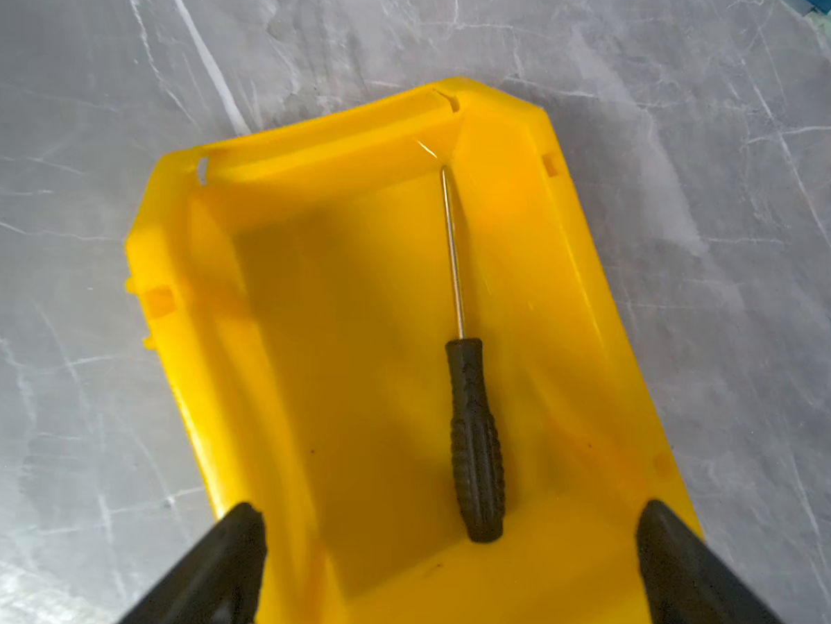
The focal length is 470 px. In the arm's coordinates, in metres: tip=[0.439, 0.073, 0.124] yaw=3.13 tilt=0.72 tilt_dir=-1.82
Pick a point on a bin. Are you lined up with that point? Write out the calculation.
Bin: at (325, 145)
Going straight down, the gripper lands at: (377, 448)
Offset right in the picture ~ -0.025 m
Offset up in the picture ~ 0.103 m
Picture right, in the arm's axes = (cos(yaw), sin(yaw)) = (cos(3.13), sin(3.13)) = (-1.000, 0.012)
Picture up, in the arm's axes = (-sin(yaw), cos(yaw)) = (-0.012, -1.000)
Move = offset right * picture right + offset up * picture up = -0.025 * (-1.000, 0.012) + 0.103 * (-0.012, -1.000) = (0.024, -0.103) m
Goal = tip + move = (0.439, 0.073) + (0.024, -0.103) = (0.463, -0.030) m
Length of the move = sqrt(0.024**2 + (-0.103)**2) = 0.106 m
Lined up (within 0.02 m)? 0.106 >= 0.02, so no
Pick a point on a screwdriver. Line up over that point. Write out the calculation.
Screwdriver: at (476, 433)
Going straight down, the gripper lands at: (377, 448)
Offset right in the picture ~ 0.038 m
Offset up in the picture ~ 0.006 m
Picture right, in the arm's axes = (cos(yaw), sin(yaw)) = (cos(3.13), sin(3.13)) = (-1.000, 0.012)
Picture up, in the arm's axes = (-sin(yaw), cos(yaw)) = (-0.012, -1.000)
Move = offset right * picture right + offset up * picture up = 0.038 * (-1.000, 0.012) + 0.006 * (-0.012, -1.000) = (-0.038, -0.006) m
Goal = tip + move = (0.439, 0.073) + (-0.038, -0.006) = (0.401, 0.067) m
Length of the move = sqrt((-0.038)**2 + (-0.006)**2) = 0.038 m
Lined up before moving (within 0.02 m)? 0.038 >= 0.02, so no
